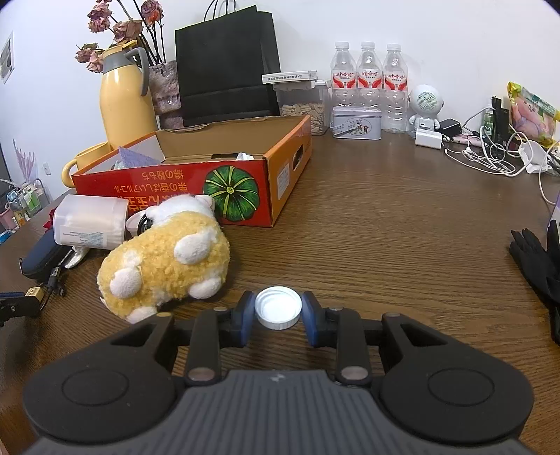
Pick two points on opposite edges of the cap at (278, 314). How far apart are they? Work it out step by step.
Physical span ~ 2.5 cm
Edges: (278, 286), (278, 330)
Span in pixels = 330 - 286 = 44 px
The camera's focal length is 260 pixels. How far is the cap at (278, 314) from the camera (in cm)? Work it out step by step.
Distance = focal length * physical span / span in pixels = 260 * 2.5 / 44 = 14.8 cm
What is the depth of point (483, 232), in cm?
21.6
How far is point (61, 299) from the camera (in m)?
0.19
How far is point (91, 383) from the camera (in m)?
0.04
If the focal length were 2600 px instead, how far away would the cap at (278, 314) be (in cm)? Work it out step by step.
Distance = focal length * physical span / span in pixels = 2600 * 2.5 / 44 = 147.7 cm
